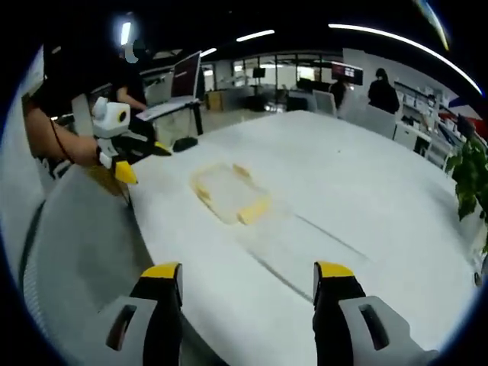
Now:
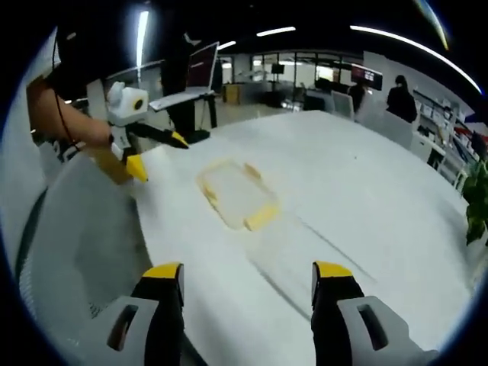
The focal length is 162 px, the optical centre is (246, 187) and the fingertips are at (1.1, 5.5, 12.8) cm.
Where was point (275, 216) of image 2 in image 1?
[267, 210]
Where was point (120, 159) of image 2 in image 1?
[108, 167]
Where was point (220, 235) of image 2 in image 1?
[216, 232]
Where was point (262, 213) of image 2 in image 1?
[254, 209]
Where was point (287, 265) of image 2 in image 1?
[283, 253]
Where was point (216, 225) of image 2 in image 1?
[211, 223]
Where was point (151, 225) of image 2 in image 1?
[149, 228]
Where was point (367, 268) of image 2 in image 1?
[363, 251]
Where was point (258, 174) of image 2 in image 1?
[247, 172]
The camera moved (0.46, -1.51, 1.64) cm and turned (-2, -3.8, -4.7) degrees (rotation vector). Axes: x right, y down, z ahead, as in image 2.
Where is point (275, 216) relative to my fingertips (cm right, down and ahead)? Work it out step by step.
Match in image 1: (267, 210)
Lens distortion: small
Without the rotation = (267, 210) rotated by (2, 3.8, 4.7) degrees = (276, 207)
Parallax in y = 207 - 216 = -9 px, too small to triangulate
Depth by eye ~ 26.9 cm
Right of the camera ~ 5.0 cm
Down from the camera ~ 4.8 cm
Offset = (right, down, depth) - fingertips = (5.0, 4.8, 26.9) - (1.1, 5.5, 12.8) = (3.9, -0.7, 14.1) cm
Between the fingers? no
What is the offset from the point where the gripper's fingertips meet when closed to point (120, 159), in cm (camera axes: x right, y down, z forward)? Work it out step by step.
Match in image 1: (108, 167)
Lens distortion: too large to triangulate
Depth by eye ~ 21.4 cm
Right of the camera ~ -21.8 cm
Down from the camera ~ -4.9 cm
Offset = (right, down, depth) - fingertips = (-21.8, -4.9, 21.4) - (1.1, 5.5, 12.8) = (-22.9, -10.4, 8.6) cm
Between the fingers? no
